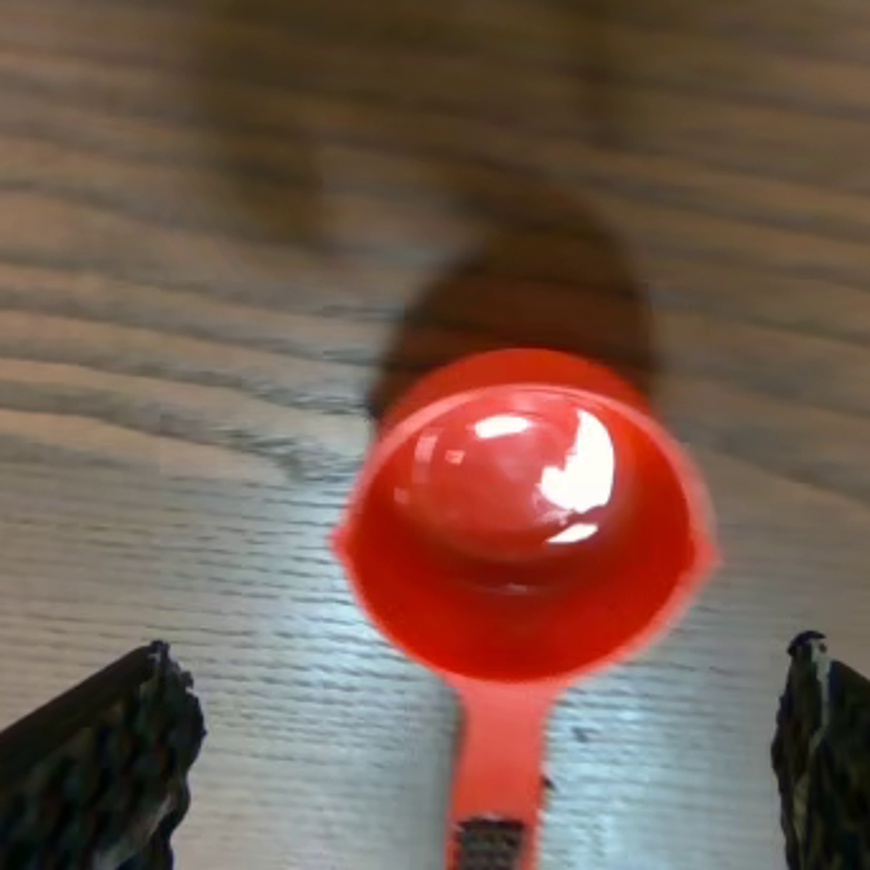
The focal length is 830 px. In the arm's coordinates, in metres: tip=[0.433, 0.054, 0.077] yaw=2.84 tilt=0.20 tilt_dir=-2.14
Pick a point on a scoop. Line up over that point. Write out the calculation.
Scoop: at (525, 527)
Going straight down, the gripper lands at: (469, 475)
Error right in the image: about 0.011 m
Error up in the image: about -0.012 m
Image right, in the arm's axes = (cos(yaw), sin(yaw)) = (cos(2.84), sin(2.84)) = (-0.955, 0.297)
Image up, in the arm's axes = (-sin(yaw), cos(yaw)) = (-0.297, -0.955)
Move = error right * image right + error up * image up = 0.011 * (-0.955, 0.297) + (-0.012) * (-0.297, -0.955) = (-0.007, 0.015) m
New position = tip + move = (0.433, 0.054) + (-0.007, 0.015) = (0.426, 0.069) m
Length of the move = sqrt((-0.007)^2 + 0.015^2) = 0.017 m
Lined up before moving (within 0.02 m)? 0.017 < 0.02, so yes
